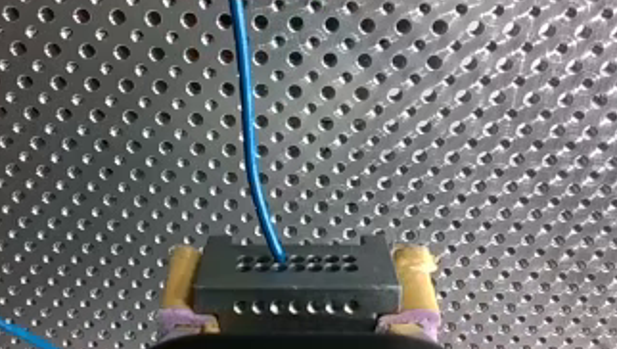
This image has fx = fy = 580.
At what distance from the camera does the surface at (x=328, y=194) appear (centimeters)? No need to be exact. Looks like 38 cm.
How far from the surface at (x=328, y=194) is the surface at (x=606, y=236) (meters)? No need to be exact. Best guess: 0.19 m.
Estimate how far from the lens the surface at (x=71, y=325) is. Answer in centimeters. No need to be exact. About 43 cm.
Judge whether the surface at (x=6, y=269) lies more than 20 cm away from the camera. Yes.
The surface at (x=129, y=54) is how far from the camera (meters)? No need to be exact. 0.34 m.
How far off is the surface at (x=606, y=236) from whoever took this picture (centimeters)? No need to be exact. Close to 39 cm.
